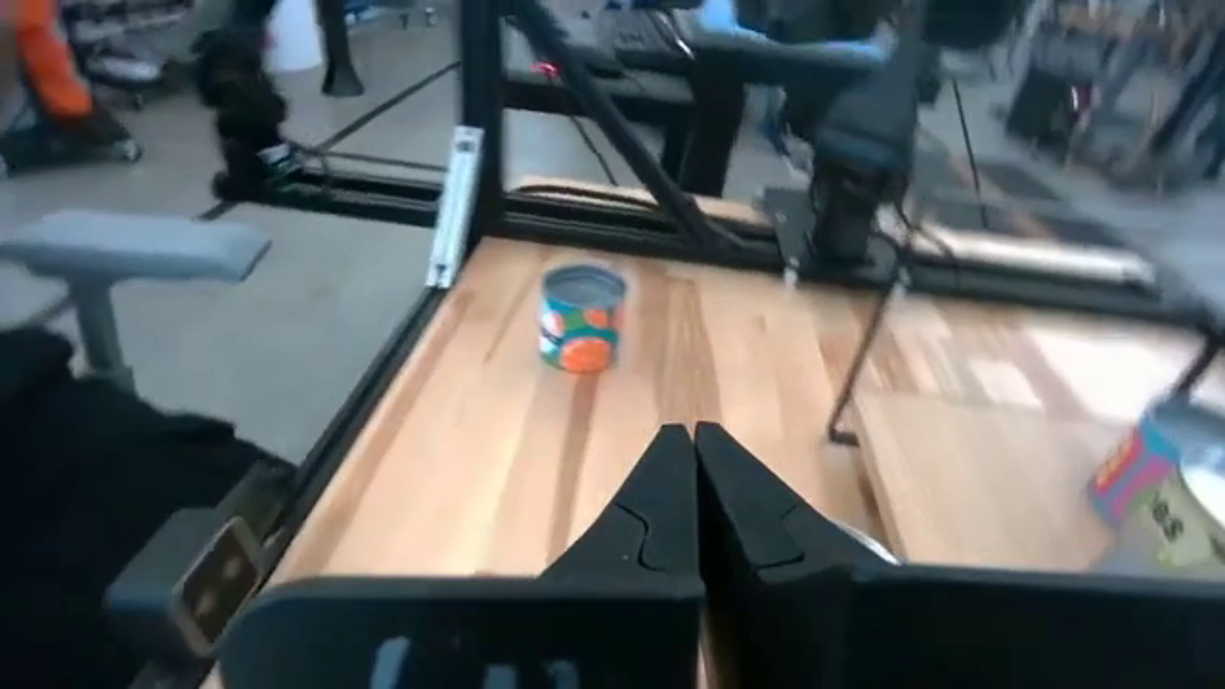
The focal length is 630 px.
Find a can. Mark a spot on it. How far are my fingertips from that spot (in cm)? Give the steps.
Where the fingertips would meet: at (678, 455), depth ~ 10.9 cm
Can: at (584, 288), depth ~ 45.5 cm
Ahead = object depth - fingertip depth = 45.5 - 10.9 = 34.6 cm
Right of the fingertips ~ -3.5 cm
Down from the fingertips ~ -6.3 cm
Total distance = sqrt(ahead**2 + right**2 + down**2) = sqrt(34.6**2 + (-3.5)**2 + (-6.3)**2) = 35.3 cm
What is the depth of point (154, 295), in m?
1.901
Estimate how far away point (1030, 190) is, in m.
3.779
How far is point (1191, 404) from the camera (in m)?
0.339
